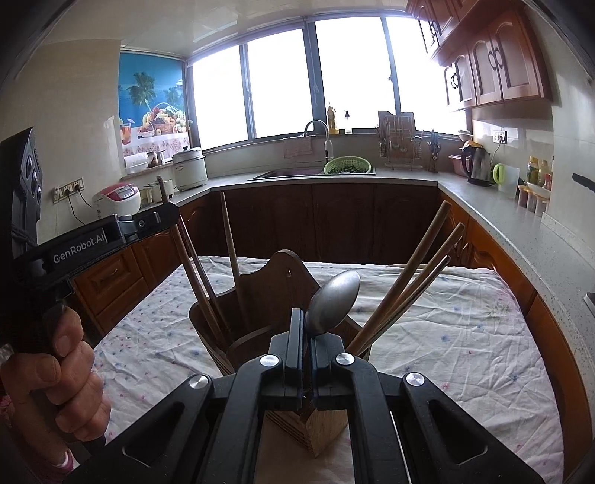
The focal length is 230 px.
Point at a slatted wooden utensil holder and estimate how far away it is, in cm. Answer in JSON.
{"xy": [283, 285], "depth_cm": 17.4}
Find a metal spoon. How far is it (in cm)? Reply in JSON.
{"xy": [331, 303], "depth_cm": 10.2}
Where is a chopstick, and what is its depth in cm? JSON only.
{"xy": [391, 298], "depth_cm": 10.7}
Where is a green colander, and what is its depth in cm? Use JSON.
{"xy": [356, 165], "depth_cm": 140.5}
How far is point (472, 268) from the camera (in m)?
0.643
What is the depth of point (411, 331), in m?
0.300
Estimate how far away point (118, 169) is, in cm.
115.8
